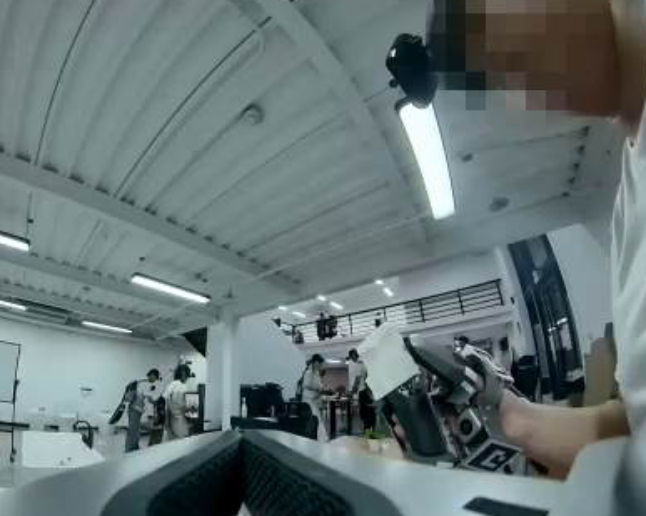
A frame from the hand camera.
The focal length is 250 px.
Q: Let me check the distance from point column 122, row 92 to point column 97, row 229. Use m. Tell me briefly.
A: Estimated: 1.74 m.
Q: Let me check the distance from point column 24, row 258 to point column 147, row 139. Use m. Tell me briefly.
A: Estimated: 2.91 m.
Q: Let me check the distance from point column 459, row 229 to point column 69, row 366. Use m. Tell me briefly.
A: Estimated: 7.80 m.
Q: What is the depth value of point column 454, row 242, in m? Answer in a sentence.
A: It's 3.25 m away.
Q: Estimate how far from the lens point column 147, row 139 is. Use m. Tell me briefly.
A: About 1.49 m from the camera.
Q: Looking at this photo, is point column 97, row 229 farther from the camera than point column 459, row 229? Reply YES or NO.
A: NO.
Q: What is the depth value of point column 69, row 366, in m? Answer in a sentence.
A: Point column 69, row 366 sits about 3.42 m away.
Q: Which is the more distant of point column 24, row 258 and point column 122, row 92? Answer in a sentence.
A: That would be point column 24, row 258.
